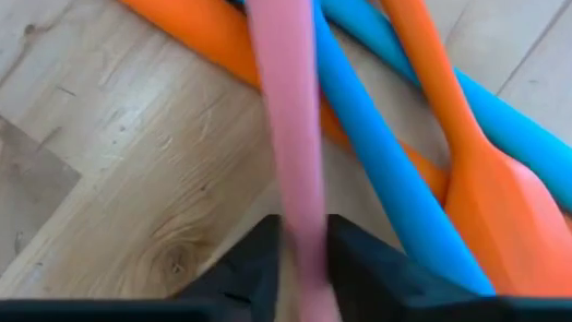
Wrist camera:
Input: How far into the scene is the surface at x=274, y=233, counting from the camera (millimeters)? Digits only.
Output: 89
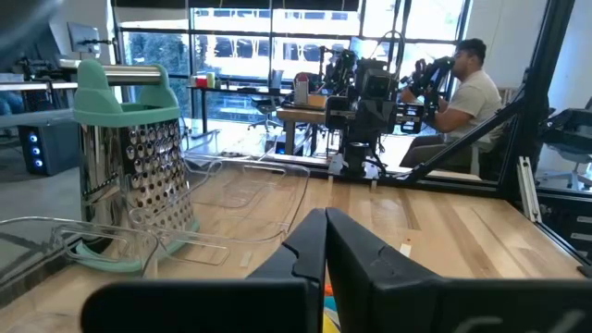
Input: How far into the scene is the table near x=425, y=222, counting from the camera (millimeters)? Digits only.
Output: 568
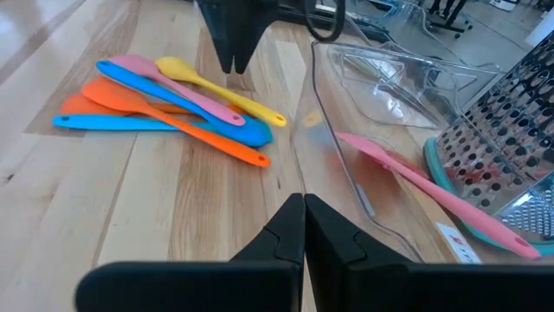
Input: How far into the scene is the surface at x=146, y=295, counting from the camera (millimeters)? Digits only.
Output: 35
